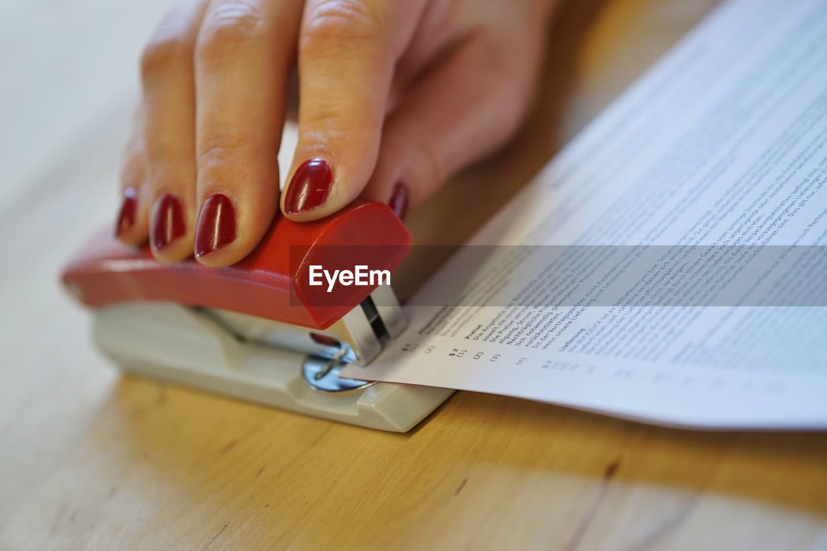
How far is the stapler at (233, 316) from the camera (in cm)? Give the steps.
Endpoints: (61, 284), (410, 247)
True span ≈ 6.9 cm
Apparent span = √((410 - 61)² + (284 - 247)²) = 351 px
Focal length ≈ 1630 px
Distance from the camera = focal length · true span / apparent span = 1630 · 6.9 / 351 = 32.0 cm
